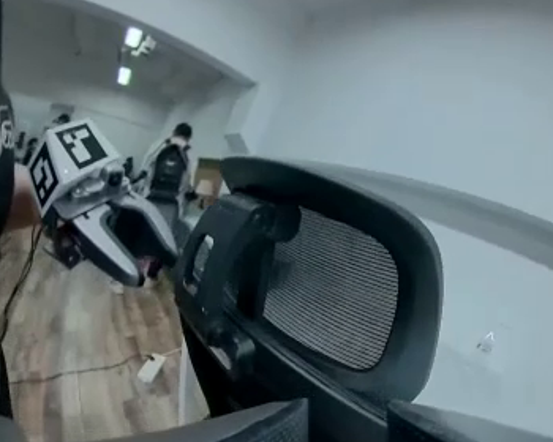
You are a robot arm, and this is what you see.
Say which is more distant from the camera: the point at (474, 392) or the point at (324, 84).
The point at (324, 84).

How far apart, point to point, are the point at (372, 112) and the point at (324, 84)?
0.57 m.

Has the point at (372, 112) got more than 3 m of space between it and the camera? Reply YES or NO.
NO.

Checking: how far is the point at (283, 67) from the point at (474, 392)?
2.83 m.

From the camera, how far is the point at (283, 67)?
2.22 m.

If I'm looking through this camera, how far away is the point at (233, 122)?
2.37 m.

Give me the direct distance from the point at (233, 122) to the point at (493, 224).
2.28 m.

